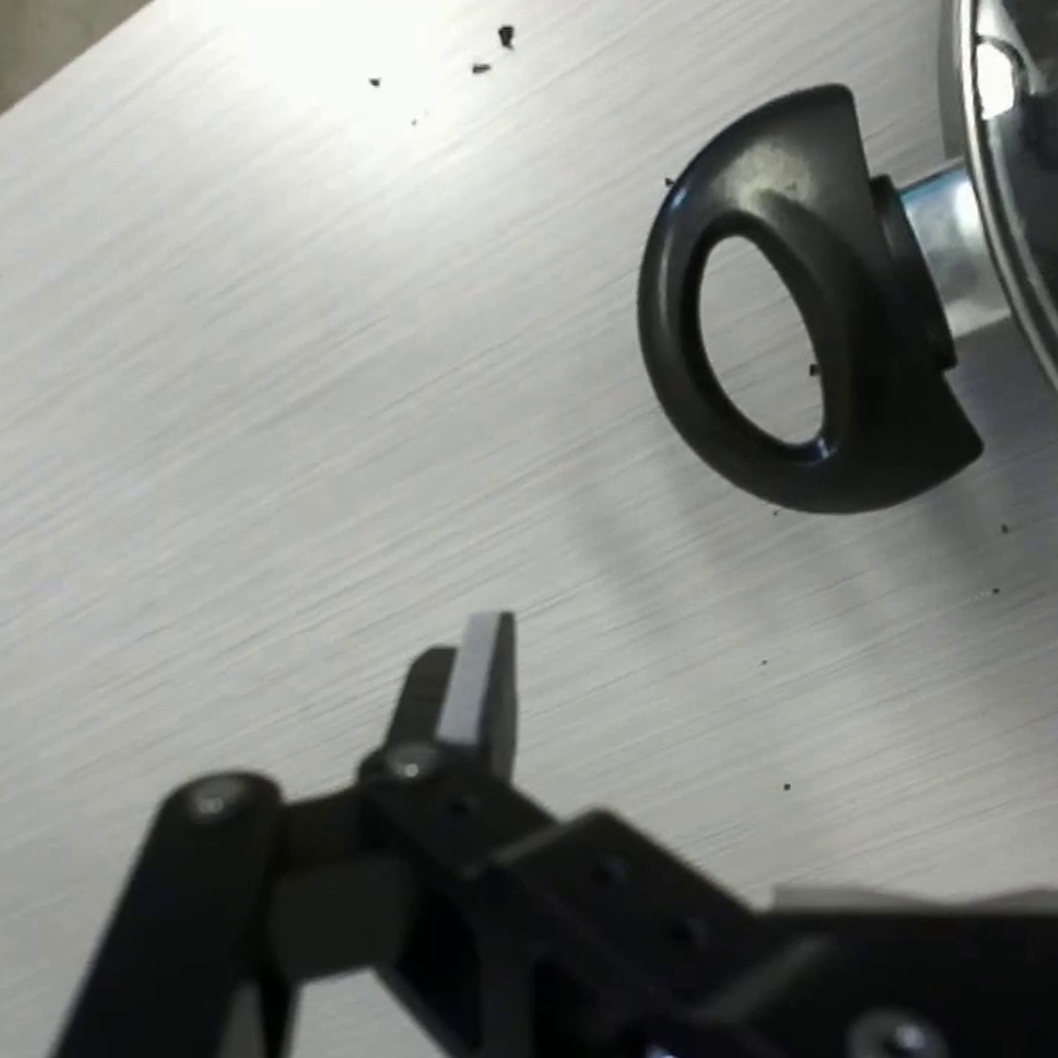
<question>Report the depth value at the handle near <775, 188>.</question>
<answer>The handle near <775, 188> appears at a camera distance of 20.2 cm.</answer>
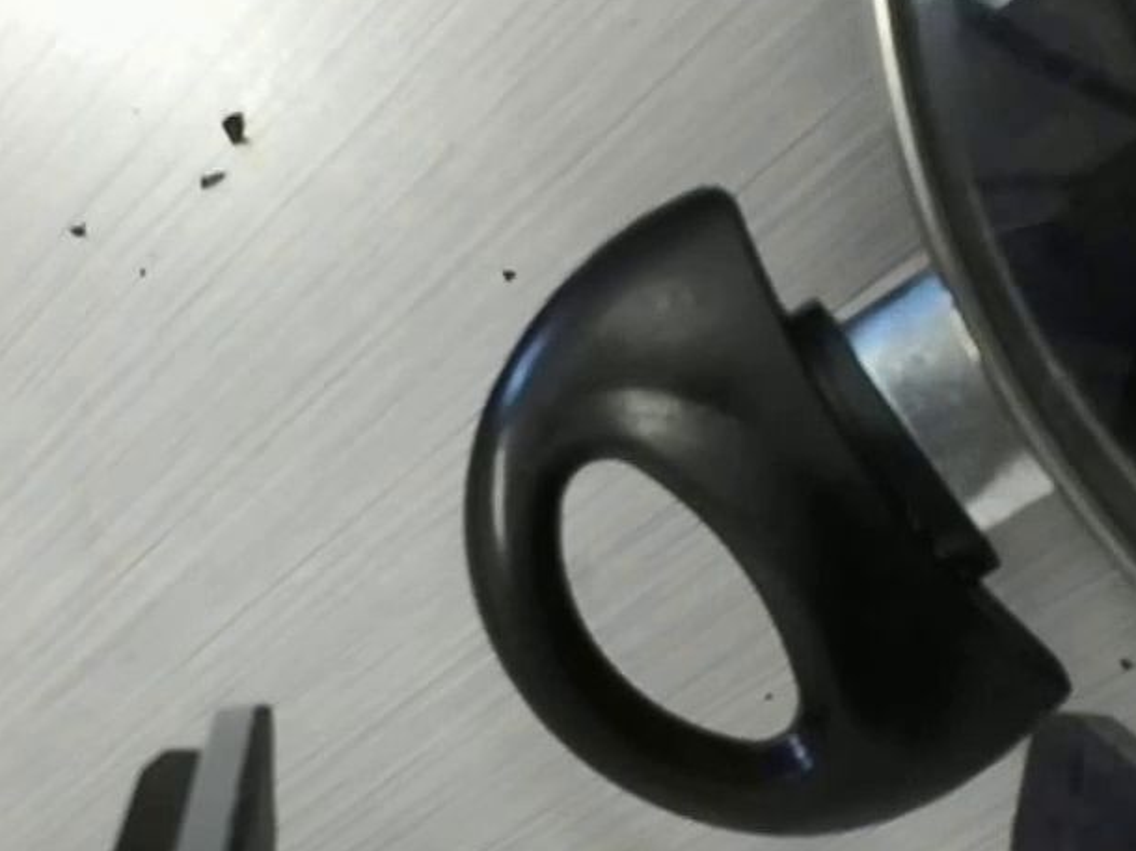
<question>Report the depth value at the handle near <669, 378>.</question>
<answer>The handle near <669, 378> appears at a camera distance of 16.1 cm.</answer>
